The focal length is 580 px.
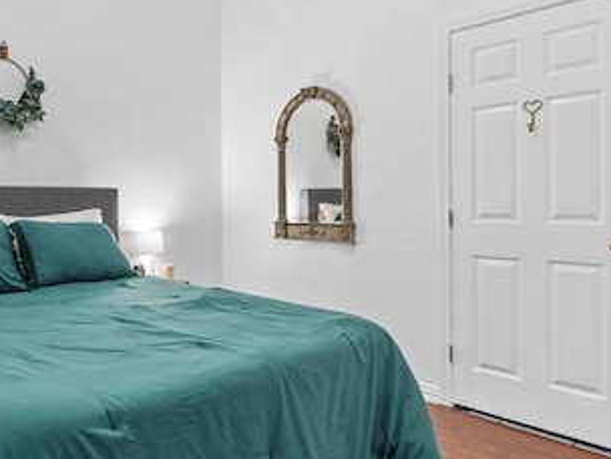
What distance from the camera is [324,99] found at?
12.5 ft

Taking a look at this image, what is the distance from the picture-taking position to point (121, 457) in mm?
1183

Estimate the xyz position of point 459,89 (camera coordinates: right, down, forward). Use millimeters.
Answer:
(773, -749, 3295)

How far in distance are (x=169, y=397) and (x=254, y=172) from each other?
3075 millimetres

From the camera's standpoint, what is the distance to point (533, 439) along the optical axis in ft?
10.1

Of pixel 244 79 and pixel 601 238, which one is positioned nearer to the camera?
pixel 601 238

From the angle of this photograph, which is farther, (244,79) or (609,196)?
(244,79)

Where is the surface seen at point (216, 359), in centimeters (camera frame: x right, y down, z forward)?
(-25, 35, 158)

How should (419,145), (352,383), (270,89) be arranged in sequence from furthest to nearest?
(270,89)
(419,145)
(352,383)

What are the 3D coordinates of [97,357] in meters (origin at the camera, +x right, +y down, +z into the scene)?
(-0.58, 0.35, 1.53)

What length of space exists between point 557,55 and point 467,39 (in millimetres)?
451

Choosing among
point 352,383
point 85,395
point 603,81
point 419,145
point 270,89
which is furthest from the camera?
point 270,89

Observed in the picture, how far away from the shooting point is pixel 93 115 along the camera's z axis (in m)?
3.56

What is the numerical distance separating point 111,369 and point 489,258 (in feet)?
7.59

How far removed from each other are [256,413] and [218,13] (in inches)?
145

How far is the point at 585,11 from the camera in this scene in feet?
9.55

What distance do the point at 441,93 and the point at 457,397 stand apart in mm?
1629

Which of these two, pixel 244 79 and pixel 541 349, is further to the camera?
pixel 244 79

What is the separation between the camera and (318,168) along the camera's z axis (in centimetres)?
385

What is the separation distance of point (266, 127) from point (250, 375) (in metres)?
2.89

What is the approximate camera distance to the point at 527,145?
3107mm

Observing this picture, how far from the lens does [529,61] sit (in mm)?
3076

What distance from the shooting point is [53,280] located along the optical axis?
262 centimetres
